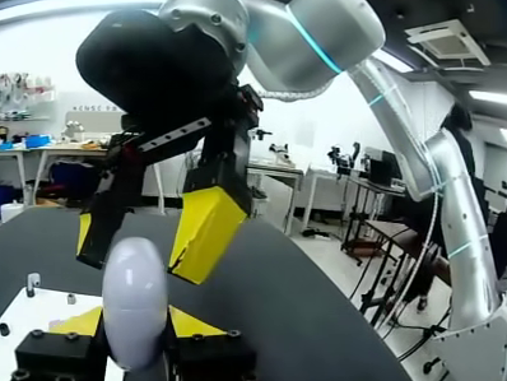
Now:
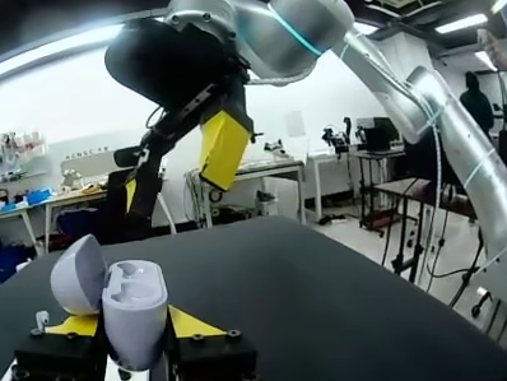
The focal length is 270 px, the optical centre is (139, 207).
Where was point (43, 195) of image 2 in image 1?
[42, 141]
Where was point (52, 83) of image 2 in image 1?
[76, 33]
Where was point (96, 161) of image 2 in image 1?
[101, 118]
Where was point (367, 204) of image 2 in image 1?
[353, 230]
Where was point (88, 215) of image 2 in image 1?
[81, 170]
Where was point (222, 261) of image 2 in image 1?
hidden
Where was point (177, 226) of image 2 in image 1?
[166, 199]
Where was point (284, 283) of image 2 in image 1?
[260, 296]
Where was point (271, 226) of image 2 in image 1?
[260, 233]
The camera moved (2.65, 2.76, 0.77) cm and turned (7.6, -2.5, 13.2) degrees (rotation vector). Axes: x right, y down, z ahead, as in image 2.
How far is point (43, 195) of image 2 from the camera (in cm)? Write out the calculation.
In image 1: (42, 141)
Lens distortion: too large to triangulate
Depth by eye ≈ 284.1 cm
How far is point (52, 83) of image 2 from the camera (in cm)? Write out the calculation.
In image 1: (76, 33)
Lens distortion: too large to triangulate
Depth by eye ≈ 305.6 cm
